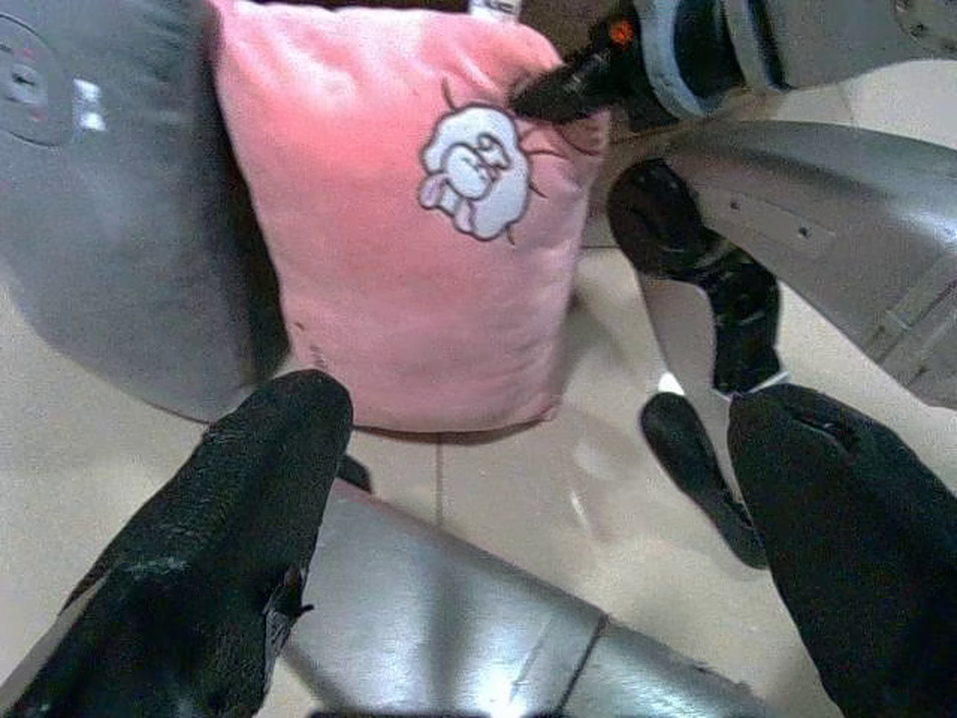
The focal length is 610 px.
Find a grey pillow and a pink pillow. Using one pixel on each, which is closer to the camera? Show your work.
Grey pillow: at (135, 261), depth ≈ 44.5 cm
Pink pillow: at (420, 210), depth ≈ 39.6 cm
Compare the depths: 39.6 < 44.5
Closer to the camera: pink pillow
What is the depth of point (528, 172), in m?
0.381
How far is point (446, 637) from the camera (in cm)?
16.9
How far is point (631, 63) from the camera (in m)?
0.308
